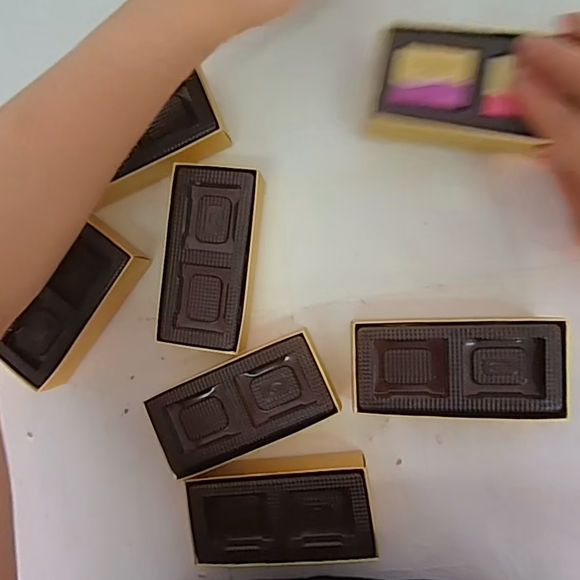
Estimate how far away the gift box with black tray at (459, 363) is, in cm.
25.5
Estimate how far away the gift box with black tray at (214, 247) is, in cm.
27.4
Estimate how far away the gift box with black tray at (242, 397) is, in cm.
27.4
